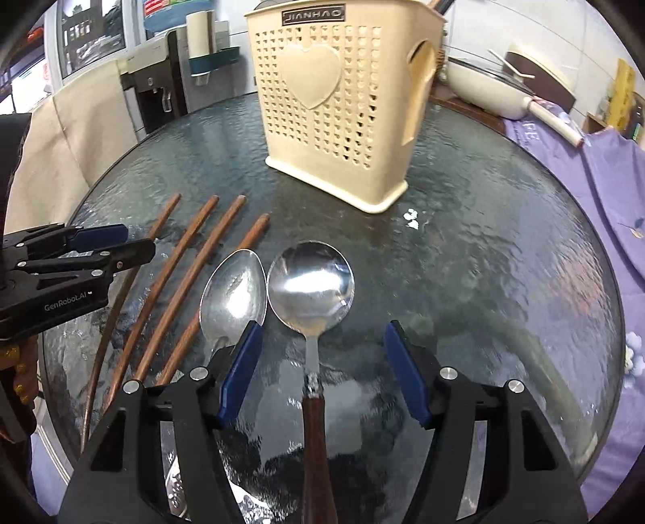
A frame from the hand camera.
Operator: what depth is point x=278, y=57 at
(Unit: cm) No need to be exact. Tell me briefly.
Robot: In camera coordinates, point x=278, y=57 has a depth of 13 centimeters.
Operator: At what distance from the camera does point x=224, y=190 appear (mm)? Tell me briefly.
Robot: The depth of point x=224, y=190 is 210 millimeters.
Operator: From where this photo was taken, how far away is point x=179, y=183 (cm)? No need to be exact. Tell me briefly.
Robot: Point x=179, y=183 is at a depth of 22 centimeters.
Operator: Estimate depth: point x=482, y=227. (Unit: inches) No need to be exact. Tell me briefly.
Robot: The range from the camera to point x=482, y=227 is 7 inches.
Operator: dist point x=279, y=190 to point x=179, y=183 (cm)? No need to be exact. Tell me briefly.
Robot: Point x=179, y=183 lies at a distance from point x=279, y=190 of about 12 centimeters.
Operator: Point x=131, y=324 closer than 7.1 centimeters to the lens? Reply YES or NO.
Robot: NO
